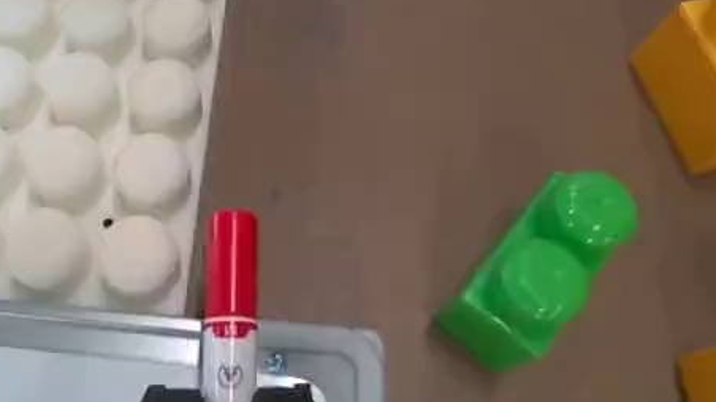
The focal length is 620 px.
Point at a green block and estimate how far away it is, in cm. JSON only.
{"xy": [528, 290], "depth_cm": 18.2}
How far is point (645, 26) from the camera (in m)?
0.29
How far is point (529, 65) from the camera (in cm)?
27.7
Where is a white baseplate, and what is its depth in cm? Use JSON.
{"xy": [89, 292], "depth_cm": 20.4}
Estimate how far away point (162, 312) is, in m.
0.20
